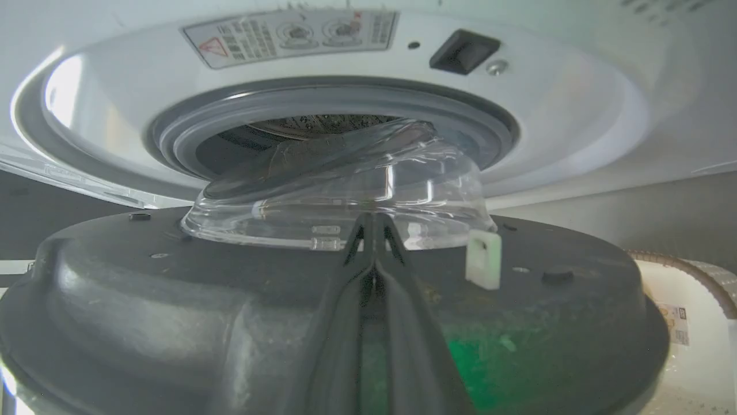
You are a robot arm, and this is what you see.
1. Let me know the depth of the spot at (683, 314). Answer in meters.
Roughly 0.371 m from the viewpoint.
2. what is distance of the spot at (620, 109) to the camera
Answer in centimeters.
About 15.3 cm from the camera.
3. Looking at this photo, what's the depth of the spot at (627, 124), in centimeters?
About 17.2 cm from the camera.
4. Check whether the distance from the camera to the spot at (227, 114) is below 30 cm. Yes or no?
Yes
